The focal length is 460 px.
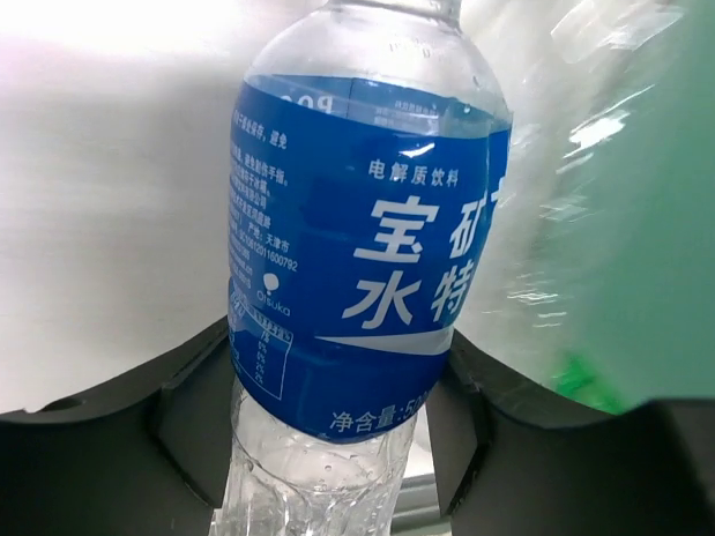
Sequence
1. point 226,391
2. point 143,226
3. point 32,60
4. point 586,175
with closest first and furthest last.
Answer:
point 226,391 < point 32,60 < point 143,226 < point 586,175

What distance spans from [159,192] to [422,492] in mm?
263

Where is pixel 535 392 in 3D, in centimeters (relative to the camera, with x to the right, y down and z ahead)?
(3.2, 2.3, 8.3)

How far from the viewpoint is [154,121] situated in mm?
149

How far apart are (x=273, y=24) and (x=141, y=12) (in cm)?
3.9

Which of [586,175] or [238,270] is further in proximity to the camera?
[586,175]

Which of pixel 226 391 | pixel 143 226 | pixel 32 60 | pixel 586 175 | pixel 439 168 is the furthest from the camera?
pixel 586 175

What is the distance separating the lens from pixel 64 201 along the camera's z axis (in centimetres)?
15.3

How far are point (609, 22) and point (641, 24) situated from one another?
0.62 inches

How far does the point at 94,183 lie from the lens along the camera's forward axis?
0.15 metres

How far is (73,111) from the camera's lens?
0.14 m

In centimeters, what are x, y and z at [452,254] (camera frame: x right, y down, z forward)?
(1.7, -0.2, 8.2)

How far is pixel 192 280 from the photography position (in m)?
0.18

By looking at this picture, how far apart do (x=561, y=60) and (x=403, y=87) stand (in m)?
0.14

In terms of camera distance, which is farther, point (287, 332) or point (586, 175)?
point (586, 175)

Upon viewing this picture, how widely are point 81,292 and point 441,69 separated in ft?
0.52

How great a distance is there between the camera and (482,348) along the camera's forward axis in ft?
0.83

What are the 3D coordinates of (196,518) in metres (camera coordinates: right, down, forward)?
(-0.032, 0.050, 0.090)

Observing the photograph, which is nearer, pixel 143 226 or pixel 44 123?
pixel 44 123

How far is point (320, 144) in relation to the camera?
7.1 centimetres

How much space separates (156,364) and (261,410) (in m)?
0.03

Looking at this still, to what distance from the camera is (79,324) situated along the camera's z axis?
0.18 meters

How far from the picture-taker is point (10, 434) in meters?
0.04
